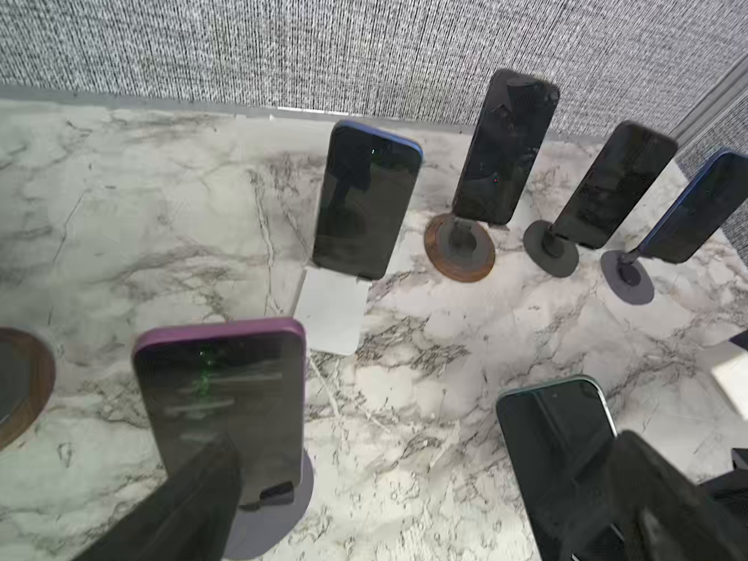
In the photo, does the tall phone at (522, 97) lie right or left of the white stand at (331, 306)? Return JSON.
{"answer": "right"}
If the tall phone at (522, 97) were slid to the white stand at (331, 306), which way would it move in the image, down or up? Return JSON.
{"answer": "down"}
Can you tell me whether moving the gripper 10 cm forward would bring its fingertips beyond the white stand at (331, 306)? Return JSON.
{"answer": false}
